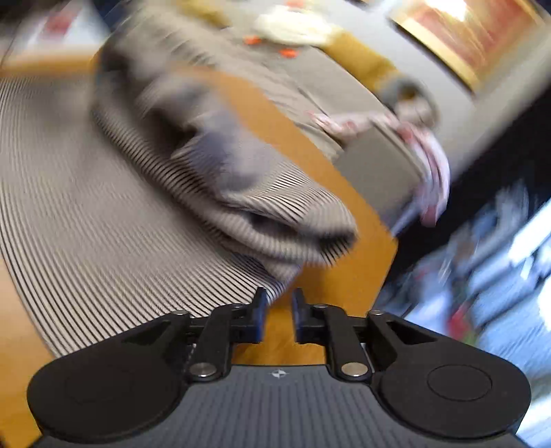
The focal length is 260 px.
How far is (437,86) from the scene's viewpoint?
3.664ft

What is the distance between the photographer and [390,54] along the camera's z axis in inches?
46.48

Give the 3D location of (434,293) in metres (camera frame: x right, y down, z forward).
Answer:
(1.504, 0.560, 2.115)

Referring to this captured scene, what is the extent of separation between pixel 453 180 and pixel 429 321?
115.6 cm

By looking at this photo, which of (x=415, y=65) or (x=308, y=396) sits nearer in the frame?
(x=308, y=396)

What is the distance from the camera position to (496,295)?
193.9cm

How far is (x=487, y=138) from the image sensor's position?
82.8 cm

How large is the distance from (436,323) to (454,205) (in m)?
1.122

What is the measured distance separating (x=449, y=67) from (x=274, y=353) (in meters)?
1.707

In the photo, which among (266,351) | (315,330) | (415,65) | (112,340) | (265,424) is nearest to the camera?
(265,424)

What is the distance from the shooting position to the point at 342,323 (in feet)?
0.270

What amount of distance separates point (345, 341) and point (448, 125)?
1246mm

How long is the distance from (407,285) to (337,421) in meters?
1.489

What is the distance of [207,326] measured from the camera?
0.079 metres

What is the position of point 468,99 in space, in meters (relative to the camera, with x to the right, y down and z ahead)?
(0.869, -0.625, 0.814)

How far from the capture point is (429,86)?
3.740 feet

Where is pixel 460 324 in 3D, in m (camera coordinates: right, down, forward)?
(1.666, 0.812, 1.821)

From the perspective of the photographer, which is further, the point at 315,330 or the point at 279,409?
the point at 315,330

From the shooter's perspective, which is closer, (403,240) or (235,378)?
(235,378)

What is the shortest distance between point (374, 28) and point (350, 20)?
176 millimetres

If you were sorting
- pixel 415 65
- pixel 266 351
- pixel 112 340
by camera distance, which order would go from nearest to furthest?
pixel 112 340
pixel 266 351
pixel 415 65

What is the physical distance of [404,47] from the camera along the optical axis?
112.1 centimetres

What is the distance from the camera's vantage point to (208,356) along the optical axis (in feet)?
0.205
